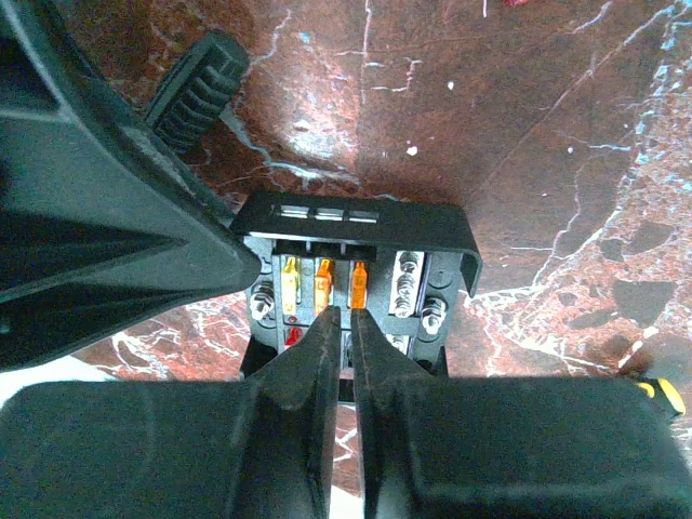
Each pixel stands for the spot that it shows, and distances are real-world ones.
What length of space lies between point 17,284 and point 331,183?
102 millimetres

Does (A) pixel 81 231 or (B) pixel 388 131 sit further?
(B) pixel 388 131

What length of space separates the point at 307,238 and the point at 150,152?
0.170 ft

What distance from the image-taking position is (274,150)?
156 millimetres

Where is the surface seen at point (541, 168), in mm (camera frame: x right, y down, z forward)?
(69, -34, 152)

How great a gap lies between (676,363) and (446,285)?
130 mm

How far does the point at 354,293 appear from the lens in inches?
5.87

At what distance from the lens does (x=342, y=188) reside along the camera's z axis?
0.533 ft

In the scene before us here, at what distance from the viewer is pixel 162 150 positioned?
4.97 inches

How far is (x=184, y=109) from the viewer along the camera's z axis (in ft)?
0.43

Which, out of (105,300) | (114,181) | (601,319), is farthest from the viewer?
(601,319)

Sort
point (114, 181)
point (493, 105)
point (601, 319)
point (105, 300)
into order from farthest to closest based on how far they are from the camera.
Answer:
point (601, 319) → point (493, 105) → point (105, 300) → point (114, 181)

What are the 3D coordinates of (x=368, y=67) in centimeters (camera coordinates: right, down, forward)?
(0.6, -6.3, 13.7)

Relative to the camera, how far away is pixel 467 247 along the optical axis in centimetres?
13.6

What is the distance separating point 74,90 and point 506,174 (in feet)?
0.43

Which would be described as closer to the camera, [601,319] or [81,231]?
[81,231]

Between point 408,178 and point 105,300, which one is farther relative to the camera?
point 408,178

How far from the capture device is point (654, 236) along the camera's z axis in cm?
16.3

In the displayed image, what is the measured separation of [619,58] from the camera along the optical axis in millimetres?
130

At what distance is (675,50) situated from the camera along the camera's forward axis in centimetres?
12.8

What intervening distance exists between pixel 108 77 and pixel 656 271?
22.2 cm

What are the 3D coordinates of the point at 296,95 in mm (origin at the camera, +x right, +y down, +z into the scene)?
(-18, -57, 144)

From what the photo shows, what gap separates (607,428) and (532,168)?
0.14m
